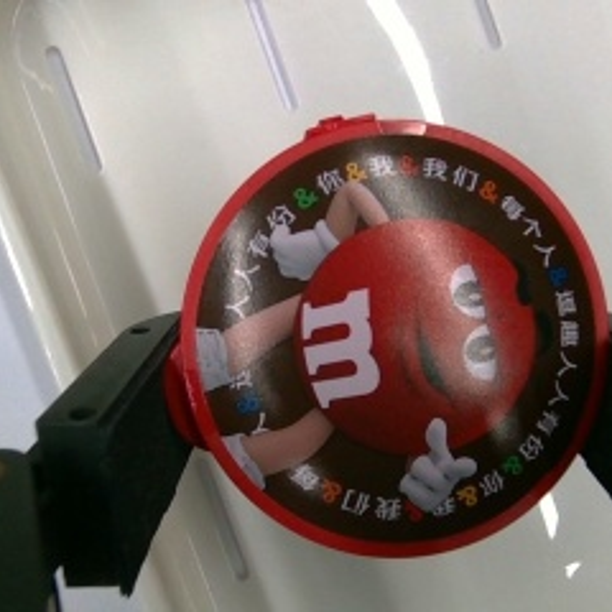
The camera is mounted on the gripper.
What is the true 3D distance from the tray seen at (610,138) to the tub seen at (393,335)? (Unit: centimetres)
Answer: 13.0 cm
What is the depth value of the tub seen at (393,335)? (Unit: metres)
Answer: 0.080 m
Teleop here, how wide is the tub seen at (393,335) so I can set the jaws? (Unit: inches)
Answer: 2.5 in
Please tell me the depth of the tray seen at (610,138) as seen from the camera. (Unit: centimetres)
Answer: 16.9 cm
